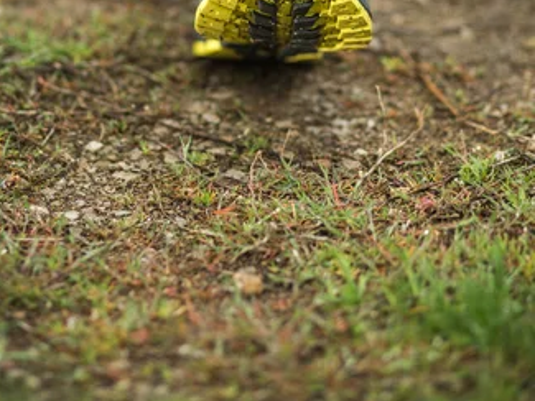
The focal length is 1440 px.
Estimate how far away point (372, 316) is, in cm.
72.6
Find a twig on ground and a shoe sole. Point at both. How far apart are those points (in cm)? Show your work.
Twig on ground: pixel (394, 148), depth ≈ 83.8 cm
Shoe sole: pixel (282, 5), depth ≈ 80.9 cm
Gap across the image ≈ 10.7 cm
Depth gap = 83.8 - 80.9 = 2.9 cm
Total distance = √(gap across the image² + depth gap²) = √(10.7² + 2.9²) = 11.1 cm
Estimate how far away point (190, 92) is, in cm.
89.7
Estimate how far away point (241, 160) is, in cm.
83.6
